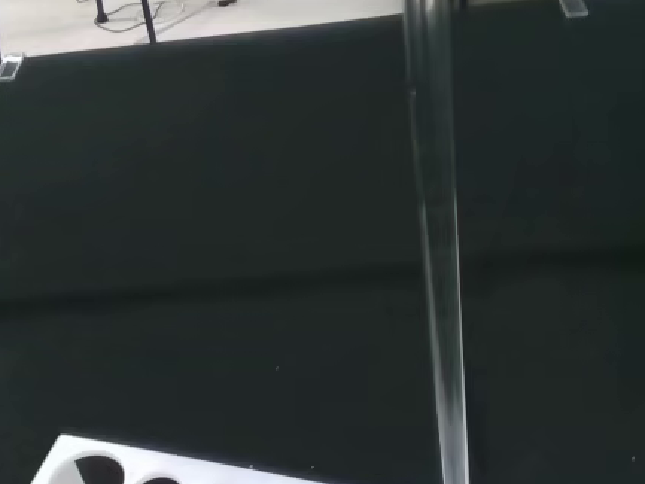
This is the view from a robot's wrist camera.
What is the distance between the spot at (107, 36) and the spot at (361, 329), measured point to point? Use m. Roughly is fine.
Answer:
roughly 2.12m
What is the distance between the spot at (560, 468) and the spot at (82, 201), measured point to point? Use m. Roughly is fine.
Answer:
roughly 0.38m
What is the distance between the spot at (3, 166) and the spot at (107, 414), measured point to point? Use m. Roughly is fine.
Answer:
roughly 0.28m
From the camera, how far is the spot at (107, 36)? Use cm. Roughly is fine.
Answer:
roughly 247cm
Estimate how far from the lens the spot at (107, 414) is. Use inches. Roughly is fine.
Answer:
roughly 20in
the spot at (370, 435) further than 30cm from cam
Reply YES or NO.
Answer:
YES
